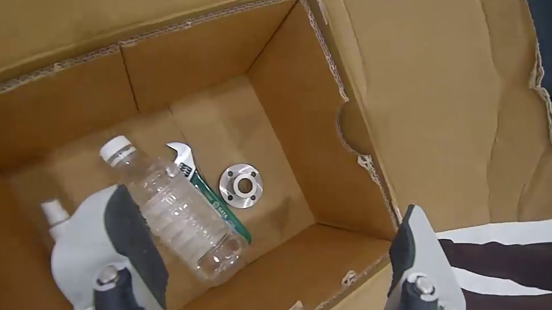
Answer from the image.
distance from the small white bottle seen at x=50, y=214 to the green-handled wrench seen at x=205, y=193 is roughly 14.9 centimetres
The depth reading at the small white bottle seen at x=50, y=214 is 24.3 centimetres.
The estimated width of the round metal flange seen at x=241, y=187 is 5.3 centimetres.
